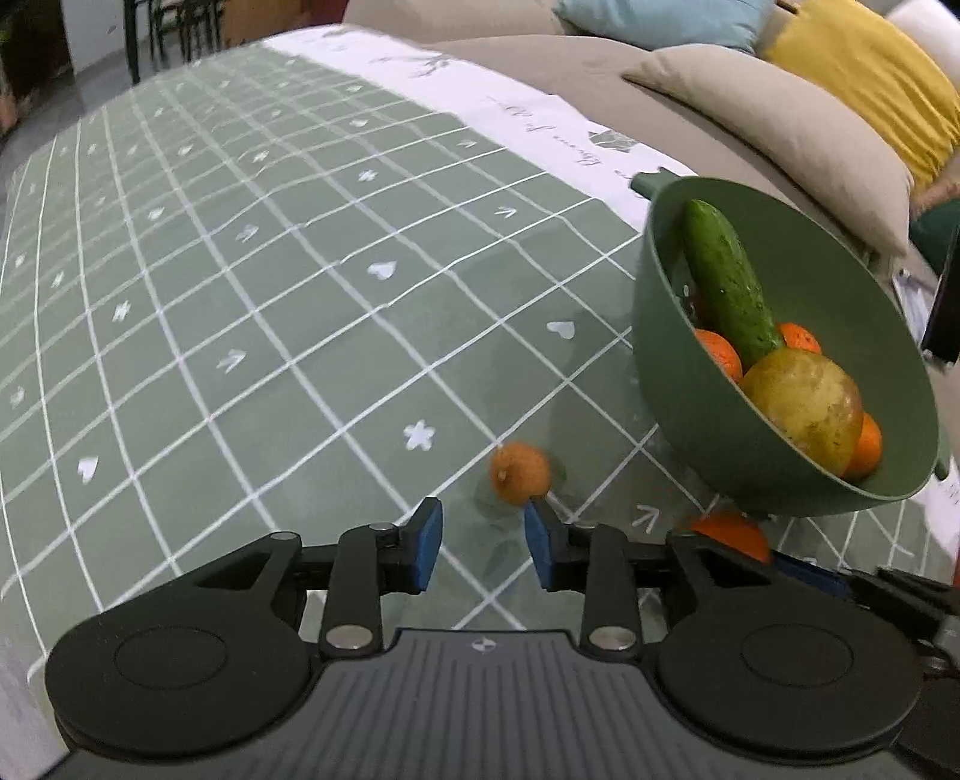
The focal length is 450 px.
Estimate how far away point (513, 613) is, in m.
0.160
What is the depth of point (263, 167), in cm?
29.2
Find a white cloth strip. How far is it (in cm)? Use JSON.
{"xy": [510, 114], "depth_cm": 37.8}
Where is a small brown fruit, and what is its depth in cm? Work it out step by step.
Pixel: (519, 473)
Edges: (490, 484), (549, 461)
Size in pixels = √((549 - 490)² + (484 - 461)²) = 63 px
Actual size ≈ 2.5 cm
Distance from the camera = focal length · actual size / size in pixels = 450 · 2.5 / 63 = 17.9 cm
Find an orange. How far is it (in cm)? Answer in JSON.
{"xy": [732, 531], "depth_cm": 15.9}
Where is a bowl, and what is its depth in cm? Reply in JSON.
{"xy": [720, 444], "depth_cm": 15.2}
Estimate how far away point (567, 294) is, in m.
0.250
